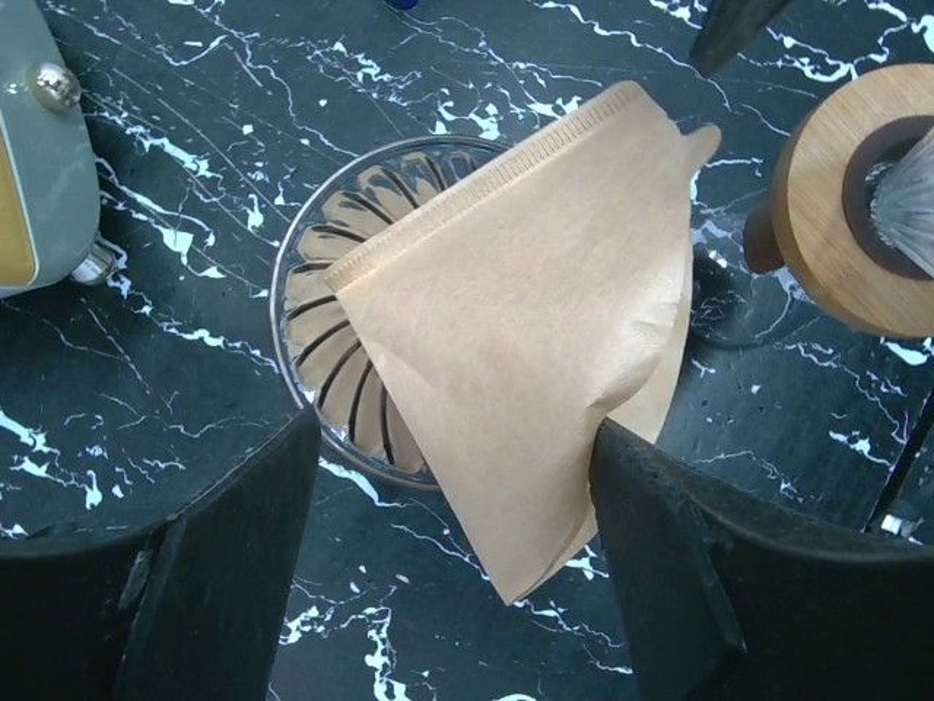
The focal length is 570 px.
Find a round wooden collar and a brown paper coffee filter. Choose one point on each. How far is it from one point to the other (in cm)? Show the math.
Round wooden collar: pixel (854, 276), depth: about 20.1 cm
Brown paper coffee filter: pixel (517, 310), depth: about 15.4 cm
Difference in the image plane: about 12.6 cm
Depth difference = 20.1 - 15.4 = 4.7 cm
Distance = sqrt(difference in the image plane^2 + depth difference^2) = sqrt(12.6^2 + 4.7^2) = 13.4 cm
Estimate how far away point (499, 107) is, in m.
0.35
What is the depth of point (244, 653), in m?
0.10
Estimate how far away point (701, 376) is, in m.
0.34
